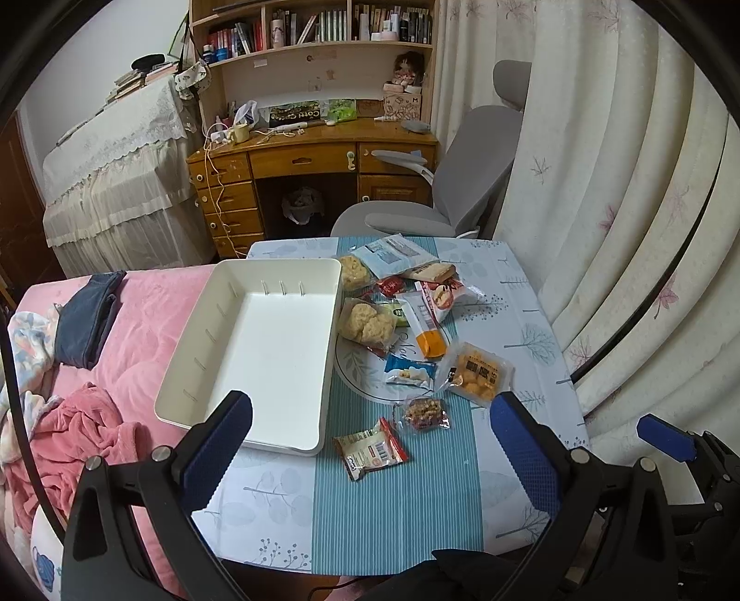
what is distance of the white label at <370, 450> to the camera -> The camera is 0.356 metres from the white label at <370, 450>.
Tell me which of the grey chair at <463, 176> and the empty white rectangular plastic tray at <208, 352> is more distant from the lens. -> The grey chair is more distant.
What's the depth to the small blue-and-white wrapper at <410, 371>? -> About 0.427 metres from the camera.
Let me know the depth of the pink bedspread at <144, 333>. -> Estimated at 0.640 metres.
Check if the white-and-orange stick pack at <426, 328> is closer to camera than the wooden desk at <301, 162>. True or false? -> true
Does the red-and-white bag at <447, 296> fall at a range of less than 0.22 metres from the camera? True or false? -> false
